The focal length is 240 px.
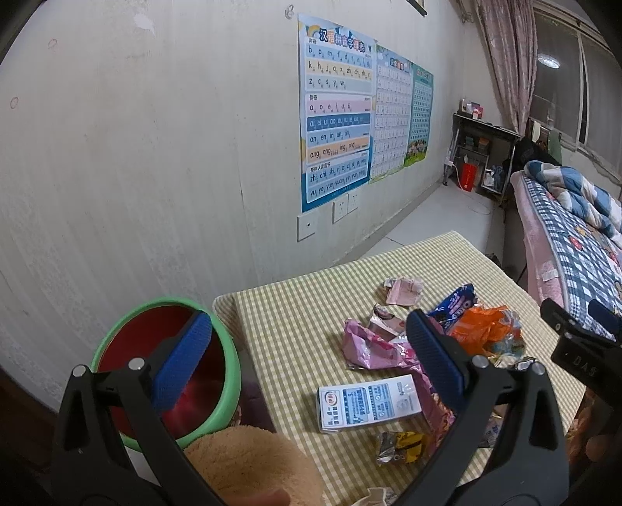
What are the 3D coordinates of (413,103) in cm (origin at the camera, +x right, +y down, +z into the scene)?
(54.7, -74.1, 101.1)

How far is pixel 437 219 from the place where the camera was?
152.0cm

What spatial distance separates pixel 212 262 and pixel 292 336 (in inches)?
12.92

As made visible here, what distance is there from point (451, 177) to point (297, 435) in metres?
2.537

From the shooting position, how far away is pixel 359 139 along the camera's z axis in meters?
0.801

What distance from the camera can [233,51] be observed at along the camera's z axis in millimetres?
353

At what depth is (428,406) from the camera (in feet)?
0.657

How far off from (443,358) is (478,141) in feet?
8.734

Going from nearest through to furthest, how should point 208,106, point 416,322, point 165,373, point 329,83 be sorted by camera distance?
point 165,373 < point 416,322 < point 208,106 < point 329,83

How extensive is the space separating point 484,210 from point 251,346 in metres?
2.158

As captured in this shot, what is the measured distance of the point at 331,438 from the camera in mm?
205

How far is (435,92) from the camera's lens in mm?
1191

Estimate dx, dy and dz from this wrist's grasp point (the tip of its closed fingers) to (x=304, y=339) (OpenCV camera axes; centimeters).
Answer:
(-0.7, 9.9, 19.2)

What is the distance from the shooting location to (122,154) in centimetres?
30.3

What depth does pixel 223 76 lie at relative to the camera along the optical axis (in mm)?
373

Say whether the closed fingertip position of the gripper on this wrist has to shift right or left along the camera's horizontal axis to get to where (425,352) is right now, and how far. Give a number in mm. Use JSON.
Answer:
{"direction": "right", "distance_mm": 50}

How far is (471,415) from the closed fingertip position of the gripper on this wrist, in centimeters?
10.1

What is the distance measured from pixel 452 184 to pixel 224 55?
2.391 meters

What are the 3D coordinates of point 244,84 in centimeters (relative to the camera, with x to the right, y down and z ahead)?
(-13.7, -34.1, 41.5)

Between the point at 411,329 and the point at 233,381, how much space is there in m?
0.234

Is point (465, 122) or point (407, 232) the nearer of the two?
point (407, 232)

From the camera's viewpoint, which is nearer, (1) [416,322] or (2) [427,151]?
(1) [416,322]

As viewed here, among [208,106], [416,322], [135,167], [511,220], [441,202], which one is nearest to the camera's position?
[416,322]

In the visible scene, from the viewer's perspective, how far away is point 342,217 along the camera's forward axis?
920 mm

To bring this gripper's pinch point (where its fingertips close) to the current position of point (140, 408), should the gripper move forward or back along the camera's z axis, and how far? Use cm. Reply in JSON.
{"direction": "back", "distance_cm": 8.7}

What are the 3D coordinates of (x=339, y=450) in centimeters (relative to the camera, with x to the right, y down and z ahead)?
(3.4, 22.9, 19.2)

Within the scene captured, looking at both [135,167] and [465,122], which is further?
[465,122]
